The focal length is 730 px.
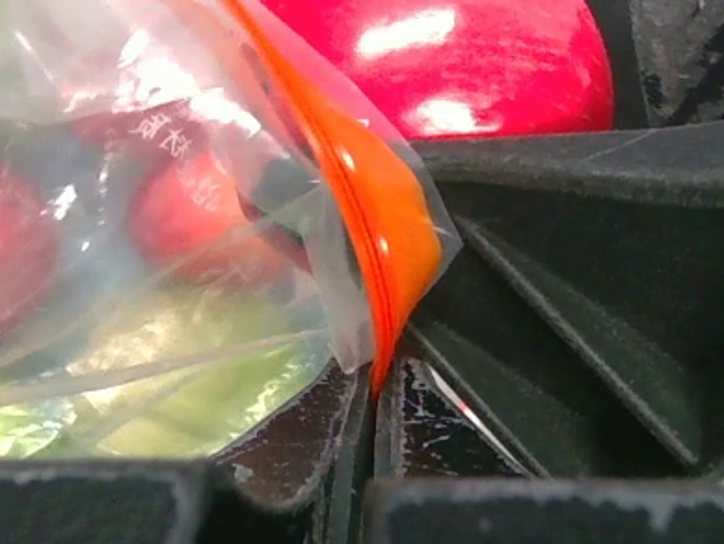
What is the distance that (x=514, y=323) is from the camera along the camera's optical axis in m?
0.115

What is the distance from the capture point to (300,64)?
0.113 m

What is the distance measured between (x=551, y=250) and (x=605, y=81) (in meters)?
0.046

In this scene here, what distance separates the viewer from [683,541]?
0.033 metres

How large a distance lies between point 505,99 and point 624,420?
0.056 m

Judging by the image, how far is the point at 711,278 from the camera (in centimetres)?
9.5

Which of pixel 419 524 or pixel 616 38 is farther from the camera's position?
pixel 616 38

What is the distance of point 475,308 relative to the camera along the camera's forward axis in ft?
0.382

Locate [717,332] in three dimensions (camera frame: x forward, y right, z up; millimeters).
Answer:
(99, 50, -9)

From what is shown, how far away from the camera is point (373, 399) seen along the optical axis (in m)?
0.111

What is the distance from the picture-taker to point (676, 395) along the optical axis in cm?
10.2

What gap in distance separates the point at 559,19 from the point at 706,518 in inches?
4.37

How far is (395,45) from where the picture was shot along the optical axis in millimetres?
121

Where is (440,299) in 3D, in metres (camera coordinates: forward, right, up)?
(0.119, 0.013, -0.004)

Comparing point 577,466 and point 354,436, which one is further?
point 577,466

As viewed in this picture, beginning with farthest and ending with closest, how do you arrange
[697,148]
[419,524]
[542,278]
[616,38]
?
[616,38] → [542,278] → [697,148] → [419,524]

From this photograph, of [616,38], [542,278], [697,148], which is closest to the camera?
[697,148]

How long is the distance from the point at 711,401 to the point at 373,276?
0.053 m

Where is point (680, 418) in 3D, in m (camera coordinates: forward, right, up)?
(0.101, 0.045, -0.021)

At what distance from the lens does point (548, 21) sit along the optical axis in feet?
0.409

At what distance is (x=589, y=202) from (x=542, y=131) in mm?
29

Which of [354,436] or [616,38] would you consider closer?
[354,436]
